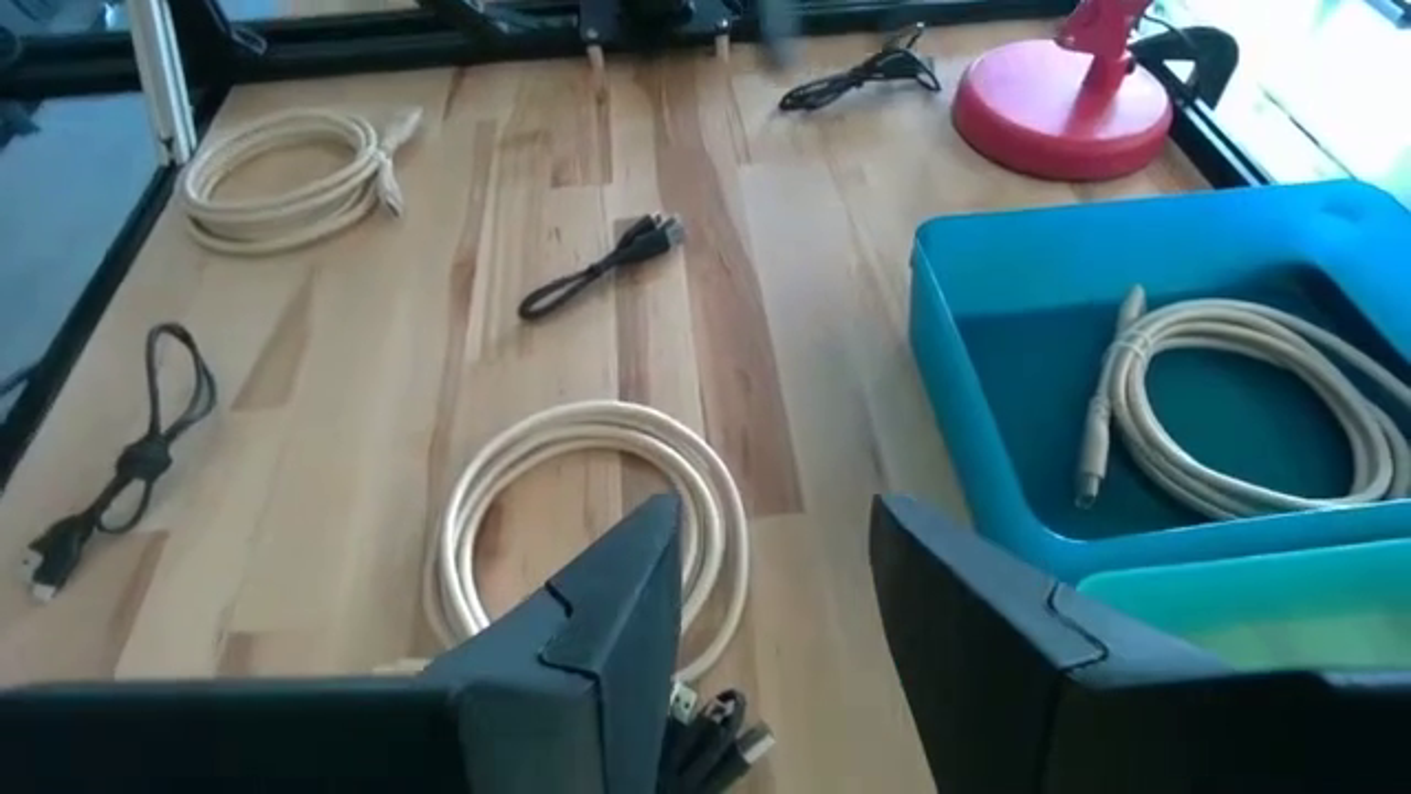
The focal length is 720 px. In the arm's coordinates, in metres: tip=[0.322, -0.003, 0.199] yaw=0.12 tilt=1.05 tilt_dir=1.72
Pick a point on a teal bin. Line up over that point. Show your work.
Teal bin: pixel (1295, 607)
Where the gripper would land: below the image
Offset right in the image ≈ 0.220 m
Offset up in the image ≈ 0.067 m
Image right, in the arm's axes = (cos(yaw), sin(yaw)) = (cos(0.12), sin(0.12)) = (0.993, 0.120)
Image up, in the arm's axes = (-sin(yaw), cos(yaw)) = (-0.120, 0.993)
Move = offset right × image right + offset up × image up = 0.220 × (0.993, 0.120) + 0.067 × (-0.120, 0.993) = (0.210, 0.093) m
New position = tip + move = (0.322, -0.003) + (0.210, 0.093) = (0.532, 0.090) m
Distance to move = √(0.210² + 0.093²) = 0.230 m
Lined up to begin with (within 0.02 m)? 0.230 ≥ 0.02, so no
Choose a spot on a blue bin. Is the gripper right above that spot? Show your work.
Blue bin: pixel (1026, 274)
Where the gripper would land: below the image
Offset right in the image ≈ 0.152 m
Offset up in the image ≈ 0.255 m
Image right, in the arm's axes = (cos(yaw), sin(yaw)) = (cos(0.12), sin(0.12)) = (0.993, 0.120)
Image up, in the arm's axes = (-sin(yaw), cos(yaw)) = (-0.120, 0.993)
Move = offset right × image right + offset up × image up = 0.152 × (0.993, 0.120) + 0.255 × (-0.120, 0.993) = (0.120, 0.271) m
New position = tip + move = (0.322, -0.003) + (0.120, 0.271) = (0.442, 0.268) m
Distance to move = √(0.120² + 0.271²) = 0.296 m
Lined up (within 0.02 m)? 0.296 ≥ 0.02, so no
